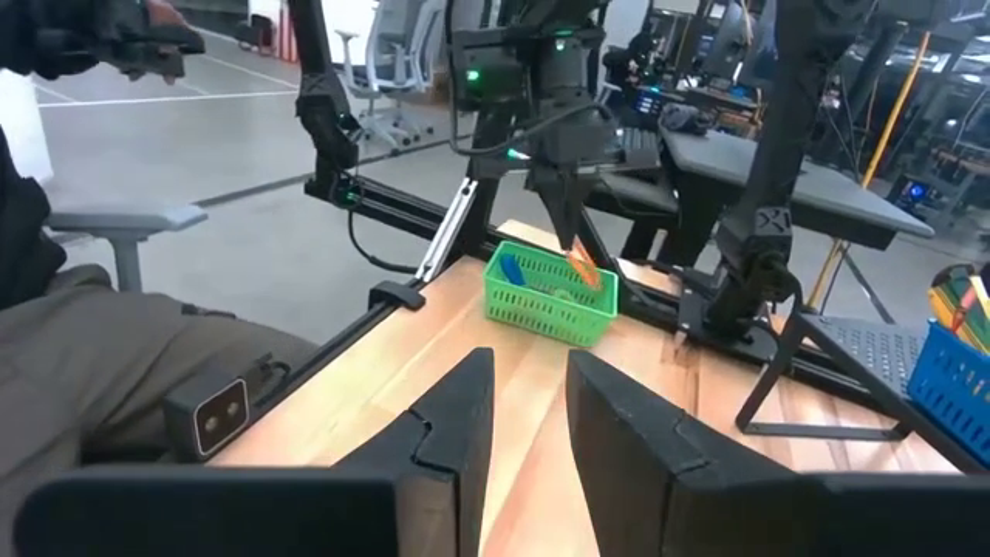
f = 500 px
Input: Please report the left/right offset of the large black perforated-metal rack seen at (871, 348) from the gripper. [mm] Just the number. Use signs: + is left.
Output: -302
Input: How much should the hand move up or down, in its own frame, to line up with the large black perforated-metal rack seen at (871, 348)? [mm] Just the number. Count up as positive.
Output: -139
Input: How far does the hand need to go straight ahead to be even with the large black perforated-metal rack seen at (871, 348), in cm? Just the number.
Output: 26.7
